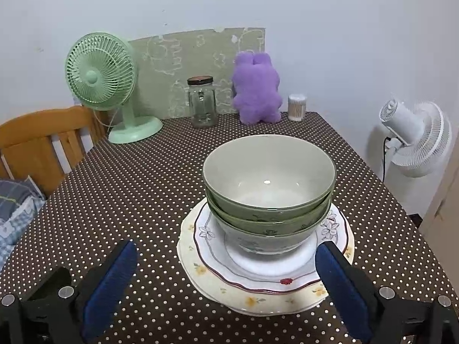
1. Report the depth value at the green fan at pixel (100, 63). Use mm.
~432 mm
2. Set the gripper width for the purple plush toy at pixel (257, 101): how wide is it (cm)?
~12.1 cm
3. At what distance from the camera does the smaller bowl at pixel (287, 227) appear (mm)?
~173 mm
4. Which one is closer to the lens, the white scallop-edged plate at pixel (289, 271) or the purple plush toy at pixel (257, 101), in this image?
The white scallop-edged plate
